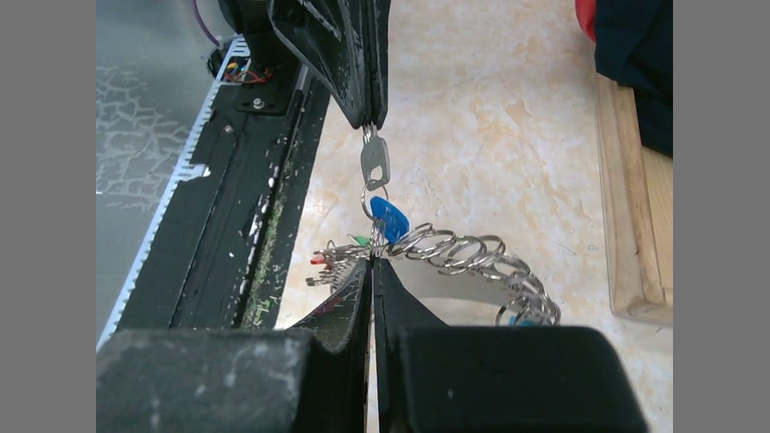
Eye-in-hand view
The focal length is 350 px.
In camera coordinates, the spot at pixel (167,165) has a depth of 17 inches.
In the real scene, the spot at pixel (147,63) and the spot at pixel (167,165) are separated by 8 inches, point to point.
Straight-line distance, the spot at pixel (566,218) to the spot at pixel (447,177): 5 inches.
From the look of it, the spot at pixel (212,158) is 17 inches from the camera.
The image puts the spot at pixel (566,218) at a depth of 15 inches.
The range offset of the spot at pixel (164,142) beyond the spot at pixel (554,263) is 3 inches.
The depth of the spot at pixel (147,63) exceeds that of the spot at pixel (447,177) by 4 inches.
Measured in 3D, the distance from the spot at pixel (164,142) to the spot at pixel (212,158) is 3 inches.
